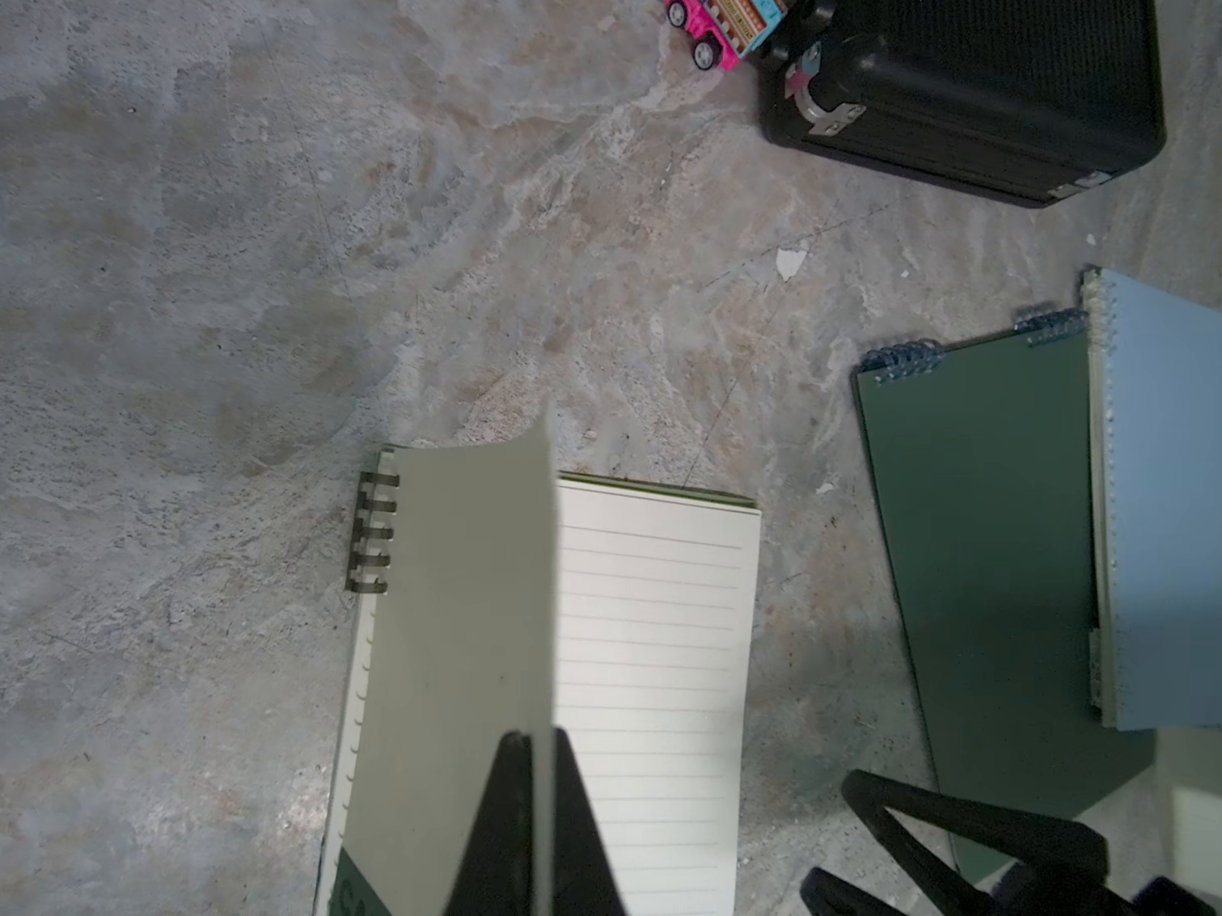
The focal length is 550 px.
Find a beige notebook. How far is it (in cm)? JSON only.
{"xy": [594, 610], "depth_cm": 24.4}
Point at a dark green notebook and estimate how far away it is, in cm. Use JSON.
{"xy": [972, 415], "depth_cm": 31.2}
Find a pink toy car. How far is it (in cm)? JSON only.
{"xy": [724, 4], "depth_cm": 25.1}
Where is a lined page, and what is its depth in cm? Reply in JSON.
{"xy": [659, 557], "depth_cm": 25.3}
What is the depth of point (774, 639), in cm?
27.1
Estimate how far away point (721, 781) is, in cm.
25.7
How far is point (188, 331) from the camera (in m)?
0.206
